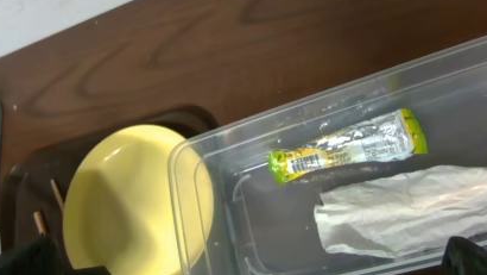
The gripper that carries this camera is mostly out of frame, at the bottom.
Q: Am I closer to the white napkin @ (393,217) or to the yellow plate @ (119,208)?
A: If you compare the white napkin and the yellow plate, the one nearest the gripper jaws is the white napkin.
